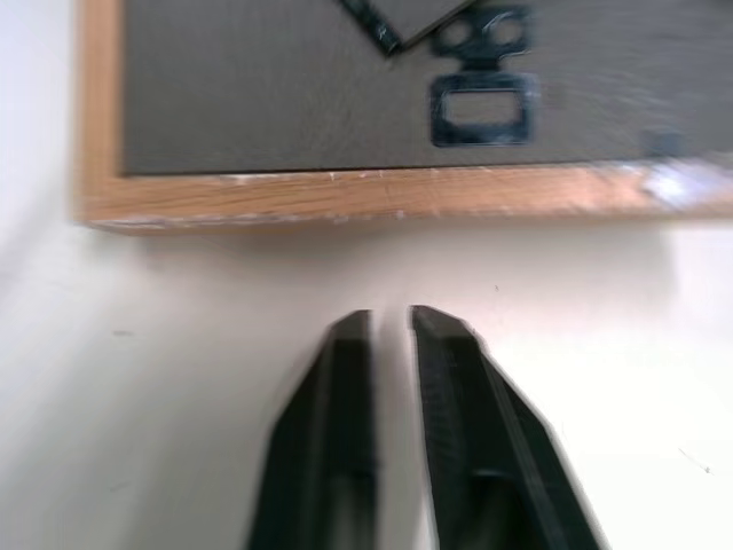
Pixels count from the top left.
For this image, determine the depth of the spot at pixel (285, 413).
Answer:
2.7 inches
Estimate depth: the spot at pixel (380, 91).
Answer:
3.8 inches
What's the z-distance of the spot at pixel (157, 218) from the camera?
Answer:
3.6 inches
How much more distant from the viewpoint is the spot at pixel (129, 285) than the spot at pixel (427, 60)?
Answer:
0.9 inches
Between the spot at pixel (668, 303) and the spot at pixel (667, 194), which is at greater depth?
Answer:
the spot at pixel (668, 303)
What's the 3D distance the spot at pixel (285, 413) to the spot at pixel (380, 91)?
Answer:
2.7 inches
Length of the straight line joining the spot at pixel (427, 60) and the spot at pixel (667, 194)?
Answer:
2.2 inches
